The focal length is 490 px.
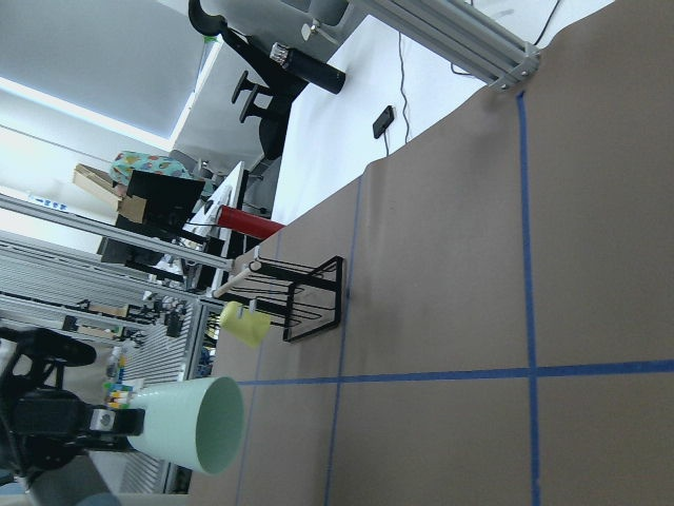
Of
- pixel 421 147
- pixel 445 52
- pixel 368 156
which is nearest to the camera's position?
pixel 445 52

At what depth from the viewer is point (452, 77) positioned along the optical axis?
0.900 metres

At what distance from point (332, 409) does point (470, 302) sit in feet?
1.157

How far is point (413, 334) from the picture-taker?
0.717 meters

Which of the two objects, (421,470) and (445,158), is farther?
(445,158)

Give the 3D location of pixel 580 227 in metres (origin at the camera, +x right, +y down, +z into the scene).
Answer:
(0.258, -0.026, 0.515)

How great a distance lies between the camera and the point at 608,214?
1.616 feet

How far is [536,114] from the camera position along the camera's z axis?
605 mm

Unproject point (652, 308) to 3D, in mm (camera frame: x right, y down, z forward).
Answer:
(279, 51, 429)

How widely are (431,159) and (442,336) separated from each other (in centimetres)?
29.9

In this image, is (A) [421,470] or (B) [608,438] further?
(A) [421,470]

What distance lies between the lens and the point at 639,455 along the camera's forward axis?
0.405 metres

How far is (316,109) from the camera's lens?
1.567m

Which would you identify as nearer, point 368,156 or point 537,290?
point 537,290

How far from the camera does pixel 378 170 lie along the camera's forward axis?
941mm

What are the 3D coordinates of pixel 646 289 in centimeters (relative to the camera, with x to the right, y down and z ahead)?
(28.0, 3.4, 43.9)

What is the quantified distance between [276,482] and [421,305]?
1.626 ft

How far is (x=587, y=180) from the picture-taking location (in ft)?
1.717

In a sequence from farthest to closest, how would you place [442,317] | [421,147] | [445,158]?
1. [421,147]
2. [445,158]
3. [442,317]

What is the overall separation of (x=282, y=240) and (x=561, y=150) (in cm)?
84.5

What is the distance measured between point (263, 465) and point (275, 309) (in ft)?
1.056

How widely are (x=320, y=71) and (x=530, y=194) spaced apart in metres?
1.017

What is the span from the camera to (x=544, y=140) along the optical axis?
586mm
